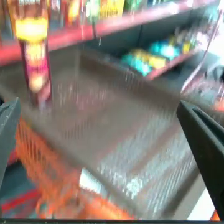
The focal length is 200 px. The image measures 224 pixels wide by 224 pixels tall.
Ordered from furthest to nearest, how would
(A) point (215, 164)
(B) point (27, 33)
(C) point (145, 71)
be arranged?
1. (C) point (145, 71)
2. (B) point (27, 33)
3. (A) point (215, 164)

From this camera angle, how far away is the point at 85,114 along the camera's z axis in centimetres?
56.5

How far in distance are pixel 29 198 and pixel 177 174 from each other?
76.3 centimetres

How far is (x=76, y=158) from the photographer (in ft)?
1.194

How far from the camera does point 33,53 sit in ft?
1.466

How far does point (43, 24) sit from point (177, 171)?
43.8cm

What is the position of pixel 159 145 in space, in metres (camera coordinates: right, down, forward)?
(0.115, 0.082, 0.521)

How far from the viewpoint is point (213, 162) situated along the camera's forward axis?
0.309ft

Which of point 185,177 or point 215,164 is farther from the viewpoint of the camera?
point 185,177

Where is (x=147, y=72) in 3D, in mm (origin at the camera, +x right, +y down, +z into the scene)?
(227, -257, 1363)

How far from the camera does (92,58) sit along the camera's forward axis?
0.694 meters

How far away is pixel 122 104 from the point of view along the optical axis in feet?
2.022

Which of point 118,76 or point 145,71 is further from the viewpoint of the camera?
point 145,71

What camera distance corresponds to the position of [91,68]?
0.708m

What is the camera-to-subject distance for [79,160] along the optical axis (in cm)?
36.1

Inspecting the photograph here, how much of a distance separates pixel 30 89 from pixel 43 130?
0.513 ft

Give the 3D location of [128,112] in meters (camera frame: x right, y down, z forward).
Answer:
(0.045, 0.003, 0.594)

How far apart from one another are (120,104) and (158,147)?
0.574ft

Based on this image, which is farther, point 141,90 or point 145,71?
point 145,71

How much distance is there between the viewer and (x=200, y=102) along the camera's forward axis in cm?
52.1

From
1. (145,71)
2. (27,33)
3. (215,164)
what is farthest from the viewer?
(145,71)

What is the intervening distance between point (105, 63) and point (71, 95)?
0.158 meters

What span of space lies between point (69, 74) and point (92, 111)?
190 mm
